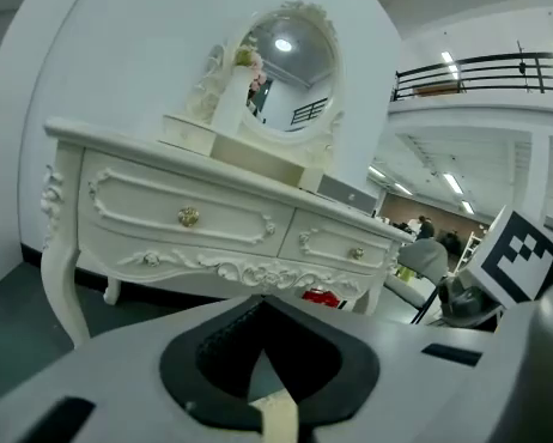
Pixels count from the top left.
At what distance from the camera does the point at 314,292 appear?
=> 0.888 m
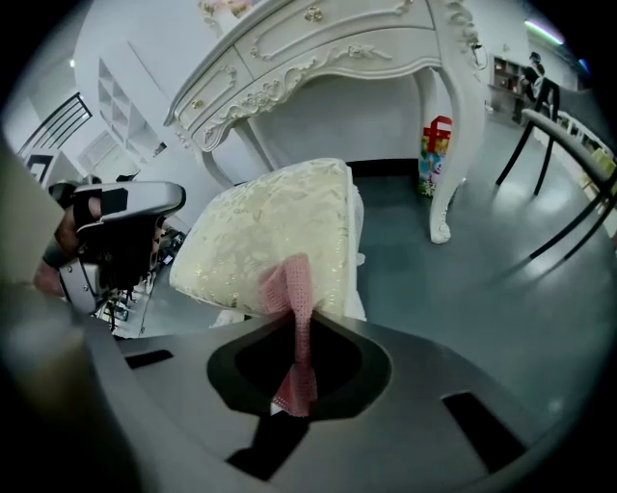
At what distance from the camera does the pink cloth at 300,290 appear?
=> 0.097 m
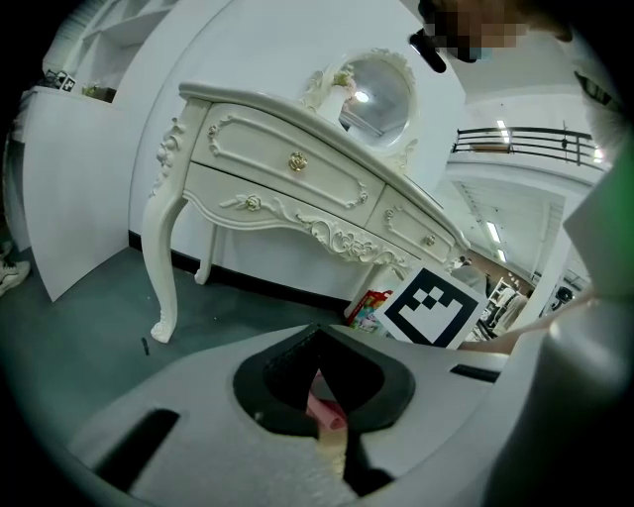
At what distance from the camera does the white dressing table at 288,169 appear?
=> 0.242 m
